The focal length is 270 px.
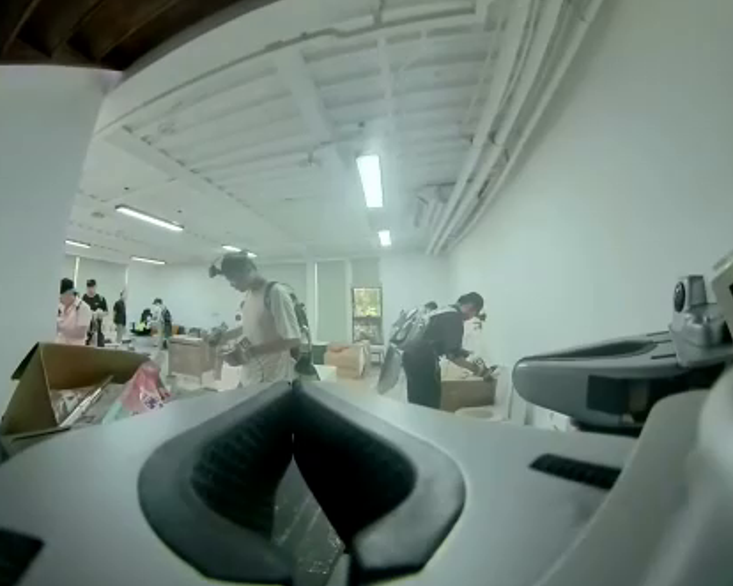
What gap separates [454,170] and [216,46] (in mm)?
2937

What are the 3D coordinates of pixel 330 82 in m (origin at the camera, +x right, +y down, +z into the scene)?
(-0.179, -1.490, 1.553)

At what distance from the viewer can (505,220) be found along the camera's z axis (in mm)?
2898

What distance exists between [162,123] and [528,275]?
3.610 meters

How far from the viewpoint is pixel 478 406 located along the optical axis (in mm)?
2692

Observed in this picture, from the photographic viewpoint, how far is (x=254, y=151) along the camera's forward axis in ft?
7.420

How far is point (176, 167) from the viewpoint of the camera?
2.200m

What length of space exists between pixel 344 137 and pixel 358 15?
4.636ft

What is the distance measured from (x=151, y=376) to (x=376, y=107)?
2.295 meters

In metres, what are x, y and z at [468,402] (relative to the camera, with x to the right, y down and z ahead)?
(1.042, 1.099, 2.711)

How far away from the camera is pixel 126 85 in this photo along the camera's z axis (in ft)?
2.864

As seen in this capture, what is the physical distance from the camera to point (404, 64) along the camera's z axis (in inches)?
57.61

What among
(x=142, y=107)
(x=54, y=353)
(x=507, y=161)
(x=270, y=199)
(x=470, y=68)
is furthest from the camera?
(x=270, y=199)

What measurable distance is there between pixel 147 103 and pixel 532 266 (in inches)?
132.65

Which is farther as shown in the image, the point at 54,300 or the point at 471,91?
the point at 471,91

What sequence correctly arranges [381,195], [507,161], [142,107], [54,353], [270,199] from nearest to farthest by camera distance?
[54,353]
[142,107]
[507,161]
[381,195]
[270,199]

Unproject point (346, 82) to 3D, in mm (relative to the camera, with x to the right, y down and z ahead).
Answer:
(-65, -1492, 1576)

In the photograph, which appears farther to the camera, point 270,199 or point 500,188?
point 270,199

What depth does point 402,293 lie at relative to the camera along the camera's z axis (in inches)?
211.05

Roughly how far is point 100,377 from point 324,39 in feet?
6.282

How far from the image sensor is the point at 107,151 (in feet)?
5.163

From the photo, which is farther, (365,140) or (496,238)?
(496,238)

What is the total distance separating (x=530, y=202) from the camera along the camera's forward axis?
2.307 metres
